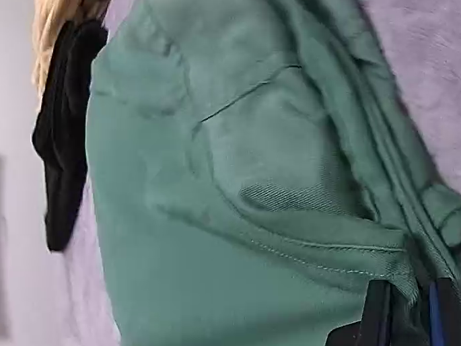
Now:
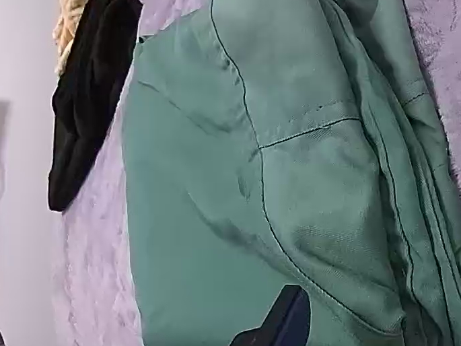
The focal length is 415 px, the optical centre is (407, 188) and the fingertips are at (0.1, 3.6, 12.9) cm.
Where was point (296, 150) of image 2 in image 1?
[240, 113]
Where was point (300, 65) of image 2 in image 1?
[234, 26]
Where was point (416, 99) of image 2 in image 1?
[356, 38]
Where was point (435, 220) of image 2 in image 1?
[390, 158]
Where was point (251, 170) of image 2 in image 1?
[197, 146]
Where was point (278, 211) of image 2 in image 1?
[229, 181]
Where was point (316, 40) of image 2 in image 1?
out of view
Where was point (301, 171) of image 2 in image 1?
[247, 133]
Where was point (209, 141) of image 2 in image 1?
[156, 129]
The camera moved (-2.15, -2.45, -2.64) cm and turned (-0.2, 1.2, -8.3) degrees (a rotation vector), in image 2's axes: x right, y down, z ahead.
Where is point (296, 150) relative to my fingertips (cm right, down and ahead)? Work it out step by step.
In image 1: (240, 113)
Lens distortion: too large to triangulate
Depth by eye ≈ 17.9 cm
Right of the camera = (x − centre x) × depth / focal length = (296 − 407) × 17.9 / 415 = -4.8 cm
Down from the camera = (y − centre y) × depth / focal length = (150 − 188) × 17.9 / 415 = -1.6 cm
Offset = (right, down, depth) − fingertips = (-4.8, -1.6, 17.9) − (0.1, 3.6, 12.9) = (-4.9, -5.2, 5.0) cm
Between the fingers? no
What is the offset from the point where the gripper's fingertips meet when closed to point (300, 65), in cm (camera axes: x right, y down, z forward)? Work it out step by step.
In image 1: (234, 26)
Lens distortion: too large to triangulate
Depth by eye ≈ 17.7 cm
Right of the camera ≈ -4.8 cm
Down from the camera ≈ -5.6 cm
Offset = (right, down, depth) − fingertips = (-4.8, -5.6, 17.7) − (0.1, 3.6, 12.9) = (-4.9, -9.2, 4.8) cm
Between the fingers? no
